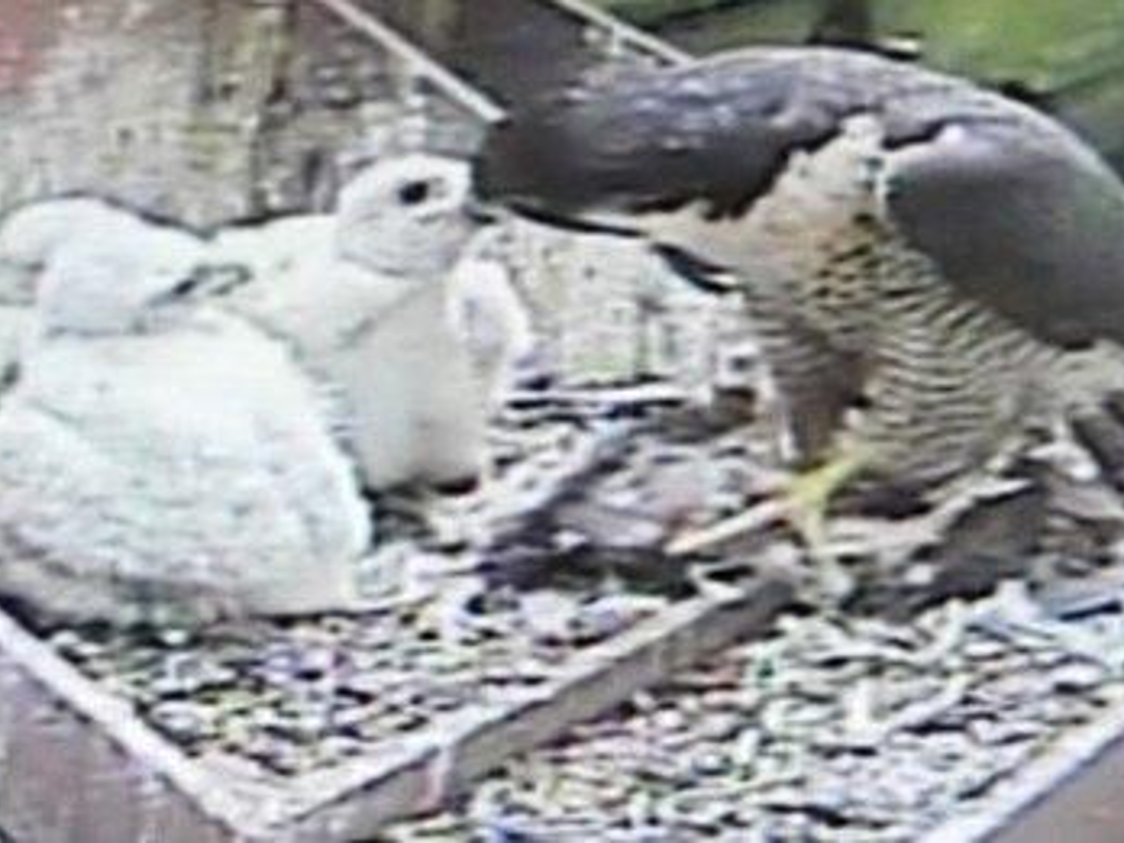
estimated width of the white downy chick near (159, 453): 0.17 metres.
camera range to the white downy chick near (159, 453): 2.49 metres.
